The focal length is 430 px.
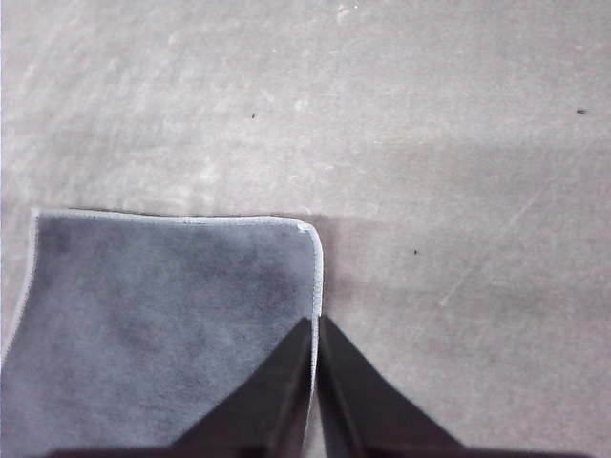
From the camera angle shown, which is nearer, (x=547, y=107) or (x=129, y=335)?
(x=547, y=107)

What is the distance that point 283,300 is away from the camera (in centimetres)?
27.3

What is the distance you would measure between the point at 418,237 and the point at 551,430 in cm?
11.8

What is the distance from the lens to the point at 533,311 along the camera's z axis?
0.747 feet

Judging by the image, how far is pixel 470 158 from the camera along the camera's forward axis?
0.27m

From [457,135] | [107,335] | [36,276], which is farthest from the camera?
[36,276]

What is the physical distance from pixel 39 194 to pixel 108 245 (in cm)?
10.5

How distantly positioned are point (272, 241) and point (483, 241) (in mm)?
132

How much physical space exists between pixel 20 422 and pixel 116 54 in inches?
12.99

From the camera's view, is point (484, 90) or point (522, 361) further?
point (484, 90)

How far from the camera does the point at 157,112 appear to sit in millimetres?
376

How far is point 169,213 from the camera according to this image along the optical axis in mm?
329

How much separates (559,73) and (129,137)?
33.1 cm

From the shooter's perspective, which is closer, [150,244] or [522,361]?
[522,361]

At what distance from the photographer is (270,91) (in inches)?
13.56

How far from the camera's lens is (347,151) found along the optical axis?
0.30 metres

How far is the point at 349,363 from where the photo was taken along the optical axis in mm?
95

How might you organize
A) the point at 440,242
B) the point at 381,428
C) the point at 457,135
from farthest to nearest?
the point at 457,135 > the point at 440,242 > the point at 381,428

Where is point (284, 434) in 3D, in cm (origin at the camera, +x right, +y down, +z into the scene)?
(-0.5, 3.5, 7.3)

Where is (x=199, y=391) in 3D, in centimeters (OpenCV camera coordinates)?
(-7.1, 10.1, 26.7)

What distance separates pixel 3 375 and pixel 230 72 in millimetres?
291

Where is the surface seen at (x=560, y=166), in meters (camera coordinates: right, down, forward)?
(0.143, -0.036, 0.252)

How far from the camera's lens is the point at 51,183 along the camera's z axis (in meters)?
0.38
